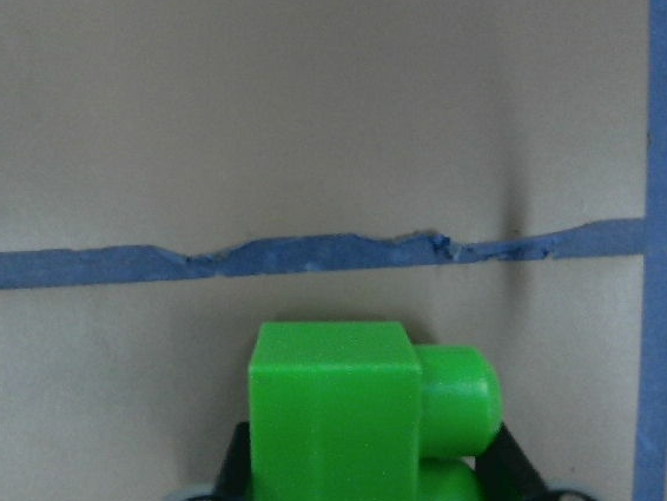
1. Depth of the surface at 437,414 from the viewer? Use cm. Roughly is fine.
13 cm.
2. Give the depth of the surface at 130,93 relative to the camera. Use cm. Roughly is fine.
14 cm.
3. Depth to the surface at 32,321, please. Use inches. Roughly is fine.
6 in.
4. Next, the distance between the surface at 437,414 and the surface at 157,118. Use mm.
102 mm.
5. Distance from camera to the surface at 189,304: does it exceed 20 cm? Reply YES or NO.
NO.
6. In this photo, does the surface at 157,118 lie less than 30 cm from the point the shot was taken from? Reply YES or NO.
YES.
